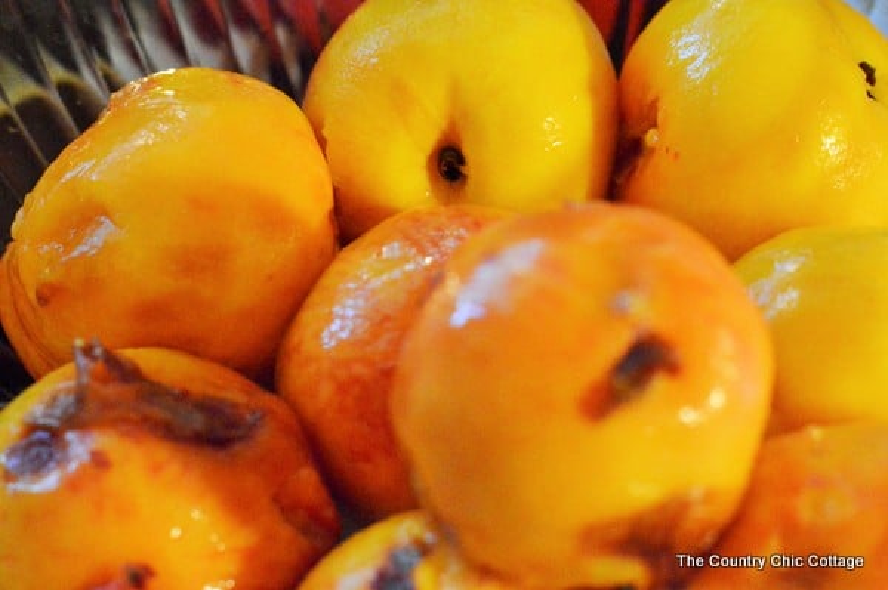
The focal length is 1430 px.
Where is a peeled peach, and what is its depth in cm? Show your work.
Pixel: (367, 348)
Endpoints: (332, 484), (406, 212)
Span in the image = sqrt((406 - 332)**2 + (484 - 212)**2) = 282 px
True span ~ 5.6 cm
Distance from the camera = focal length * true span / span in the image = 1430 * 5.6 / 282 = 28.4 cm
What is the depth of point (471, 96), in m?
0.33
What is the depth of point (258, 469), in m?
0.27
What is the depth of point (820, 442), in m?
0.24
